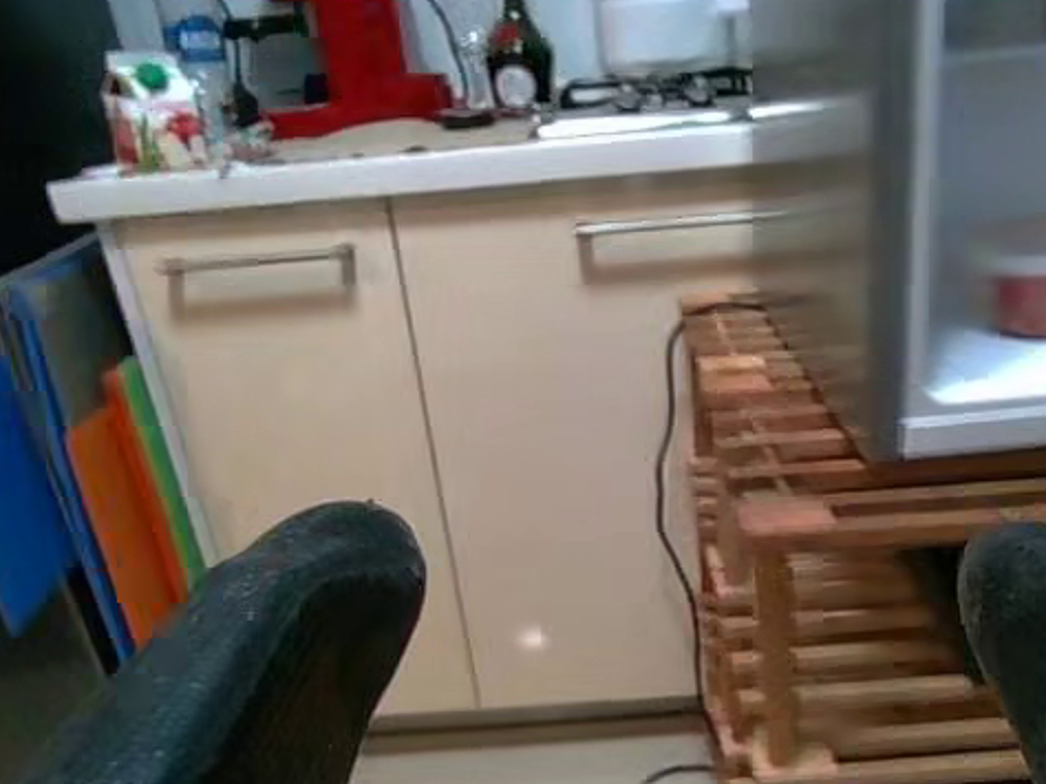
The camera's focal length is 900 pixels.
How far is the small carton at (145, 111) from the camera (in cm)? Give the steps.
Real span ≈ 8.6 cm
Endpoints: (109, 119), (198, 101)
Span in the image = sqrt((198 - 109)^2 + (119 - 101)^2) = 91 px
Distance from the camera = focal length * real span / span in the image = 900 * 8.6 / 91 = 85.1 cm
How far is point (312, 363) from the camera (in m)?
0.967
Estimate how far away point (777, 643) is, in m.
0.543
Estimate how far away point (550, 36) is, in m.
1.245
